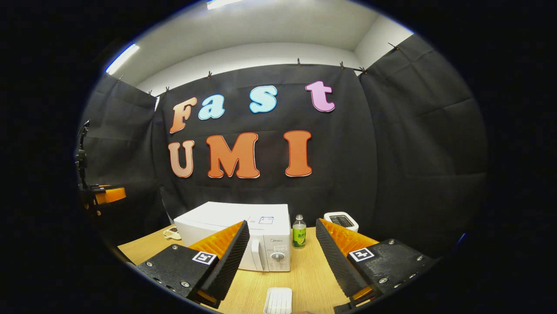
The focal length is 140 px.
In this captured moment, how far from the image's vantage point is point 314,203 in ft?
2.589

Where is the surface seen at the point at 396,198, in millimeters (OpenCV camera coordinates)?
(712, 267, 602)

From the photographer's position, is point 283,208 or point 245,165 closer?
point 283,208

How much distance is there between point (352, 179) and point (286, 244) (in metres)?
0.645

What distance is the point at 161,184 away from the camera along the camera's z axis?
0.817m

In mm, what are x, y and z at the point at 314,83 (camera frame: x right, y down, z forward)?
(250, -619, 836)

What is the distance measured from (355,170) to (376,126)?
0.404 m

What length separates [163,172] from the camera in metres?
0.823

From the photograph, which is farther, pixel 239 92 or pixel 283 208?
pixel 239 92

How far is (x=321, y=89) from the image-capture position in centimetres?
83.1

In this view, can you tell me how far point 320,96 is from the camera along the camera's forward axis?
0.827 metres

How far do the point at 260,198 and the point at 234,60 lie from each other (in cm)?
139.7

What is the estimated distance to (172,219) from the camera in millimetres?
845

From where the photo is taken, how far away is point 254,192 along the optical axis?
0.814 metres

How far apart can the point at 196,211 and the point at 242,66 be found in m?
1.305

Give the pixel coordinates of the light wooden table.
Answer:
(304, 274)

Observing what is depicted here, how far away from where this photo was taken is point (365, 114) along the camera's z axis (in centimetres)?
80.6
